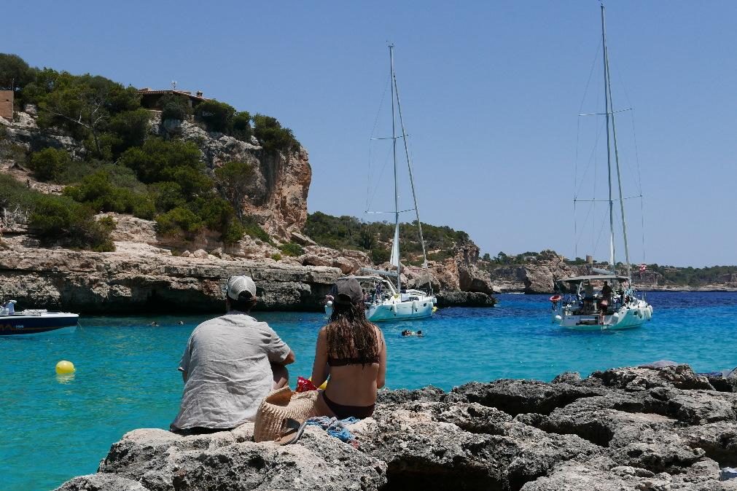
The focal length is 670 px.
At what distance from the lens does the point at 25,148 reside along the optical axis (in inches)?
1481

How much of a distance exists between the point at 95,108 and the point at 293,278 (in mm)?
20013

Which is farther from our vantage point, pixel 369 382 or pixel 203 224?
pixel 203 224

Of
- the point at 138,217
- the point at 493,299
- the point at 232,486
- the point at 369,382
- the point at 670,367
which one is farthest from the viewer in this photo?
the point at 493,299

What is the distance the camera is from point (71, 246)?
29.4 metres

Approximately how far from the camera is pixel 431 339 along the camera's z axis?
2377cm

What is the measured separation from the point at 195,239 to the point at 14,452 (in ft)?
88.8

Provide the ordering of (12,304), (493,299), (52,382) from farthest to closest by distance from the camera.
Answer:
(493,299) → (12,304) → (52,382)

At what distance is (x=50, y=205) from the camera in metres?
29.0

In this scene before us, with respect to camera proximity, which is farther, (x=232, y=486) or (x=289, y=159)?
(x=289, y=159)

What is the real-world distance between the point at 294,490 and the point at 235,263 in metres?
30.2

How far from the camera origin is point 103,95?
1831 inches

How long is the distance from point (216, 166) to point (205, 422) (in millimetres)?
41251

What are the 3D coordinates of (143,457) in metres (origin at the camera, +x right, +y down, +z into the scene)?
(-1.26, 1.18, 3.75)

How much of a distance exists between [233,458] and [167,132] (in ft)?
145

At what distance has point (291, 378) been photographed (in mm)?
13648

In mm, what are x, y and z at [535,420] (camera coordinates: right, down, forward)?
(1387, 1457, 5578)

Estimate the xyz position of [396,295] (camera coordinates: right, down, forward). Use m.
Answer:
(1.45, 2.56, 34.34)

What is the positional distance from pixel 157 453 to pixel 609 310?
2479cm

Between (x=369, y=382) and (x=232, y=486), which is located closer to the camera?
(x=232, y=486)

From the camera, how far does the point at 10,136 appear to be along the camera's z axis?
3759cm

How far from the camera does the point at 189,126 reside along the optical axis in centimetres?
4506

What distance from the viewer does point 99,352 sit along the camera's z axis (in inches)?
715
